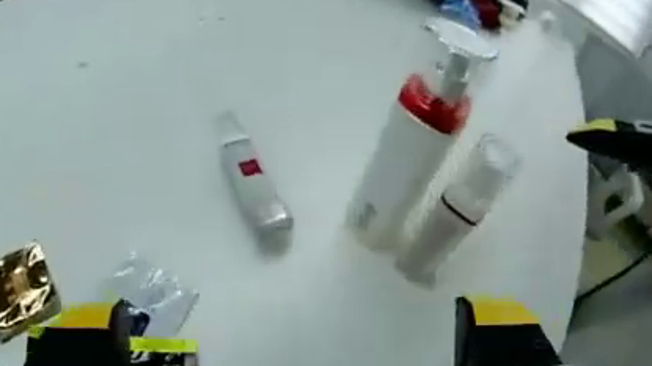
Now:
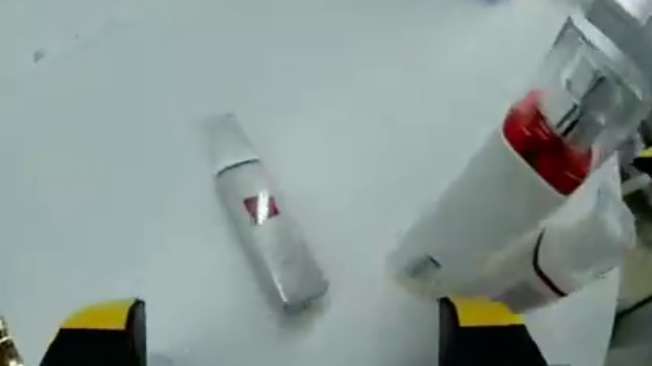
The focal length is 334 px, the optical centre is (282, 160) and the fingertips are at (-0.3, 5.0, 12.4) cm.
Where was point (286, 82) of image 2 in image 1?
[278, 96]
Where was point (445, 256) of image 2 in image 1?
[378, 204]
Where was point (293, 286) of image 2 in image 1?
[265, 218]
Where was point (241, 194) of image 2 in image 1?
[237, 159]
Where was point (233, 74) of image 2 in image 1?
[237, 88]
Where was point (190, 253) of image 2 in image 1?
[195, 203]
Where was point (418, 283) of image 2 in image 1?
[364, 231]
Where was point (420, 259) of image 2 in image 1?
[363, 209]
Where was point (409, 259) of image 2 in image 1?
[356, 210]
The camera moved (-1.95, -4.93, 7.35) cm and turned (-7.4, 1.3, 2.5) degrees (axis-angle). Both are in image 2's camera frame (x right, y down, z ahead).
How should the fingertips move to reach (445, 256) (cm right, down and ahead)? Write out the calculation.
Match in image 1: (378, 204)
Lens distortion: too large to triangulate
Estimated depth ≈ 14.0 cm
Right of the camera ≈ 7.7 cm
Down from the camera ≈ 4.5 cm
Offset = (right, down, depth) − fingertips = (7.7, 4.5, 14.0) − (-0.3, 5.0, 12.4) = (8.0, -0.5, 1.6) cm
Would closing now pinch that exact spot? no
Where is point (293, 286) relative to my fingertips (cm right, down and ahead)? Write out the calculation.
Match in image 1: (265, 218)
Lens distortion: small
With the camera's turn undone = (265, 218) rotated by (7.4, -1.3, -2.5) degrees = (259, 175)
Shift in y = 175 − 286 = -111 px
Pixels from centre = 175 − 160 = 15 px
Depth = (focal length × move down − pixels from centre × move ahead) ÷ shift = (334 × (-4.93) − 15 × 7.35) ÷ (-111) = (-1646.62 − 110.25) ÷ (-111) = -1756.87 ÷ (-111) = 15.8 cm
Right of the camera ≈ 0.5 cm
Down from the camera ≈ 6.3 cm
Offset = (right, down, depth) − fingertips = (0.5, 6.3, 15.8) − (-0.3, 5.0, 12.4) = (0.8, 1.3, 3.4) cm
Would closing now pinch that exact spot? no
